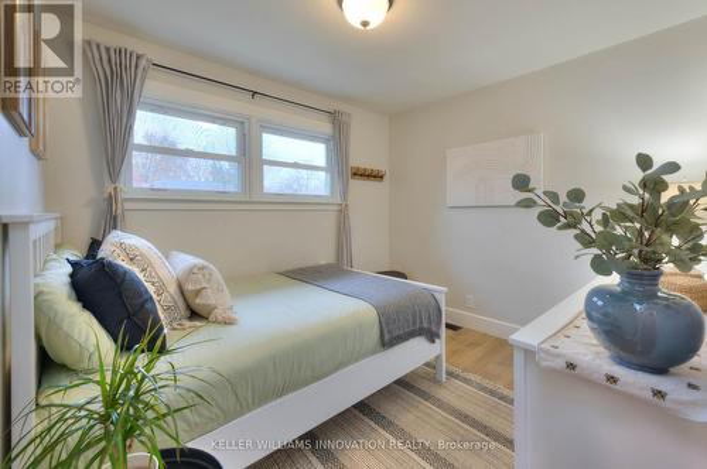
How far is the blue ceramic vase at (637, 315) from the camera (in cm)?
69.3
